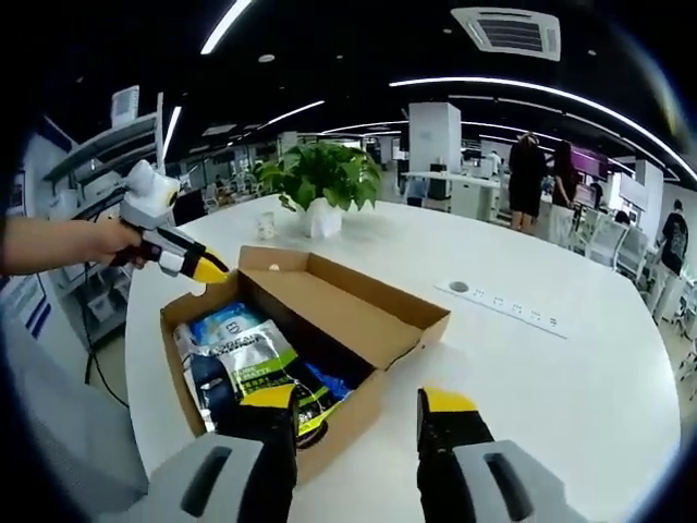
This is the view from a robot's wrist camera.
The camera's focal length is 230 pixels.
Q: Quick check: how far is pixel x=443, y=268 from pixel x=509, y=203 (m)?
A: ~2.660 m
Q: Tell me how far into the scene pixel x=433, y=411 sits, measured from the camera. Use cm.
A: ~8.2 cm
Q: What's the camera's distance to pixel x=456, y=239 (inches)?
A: ~26.3 in
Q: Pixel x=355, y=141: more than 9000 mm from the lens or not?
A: no
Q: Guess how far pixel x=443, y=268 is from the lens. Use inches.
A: ~19.8 in
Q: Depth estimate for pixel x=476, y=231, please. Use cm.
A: ~74.2 cm
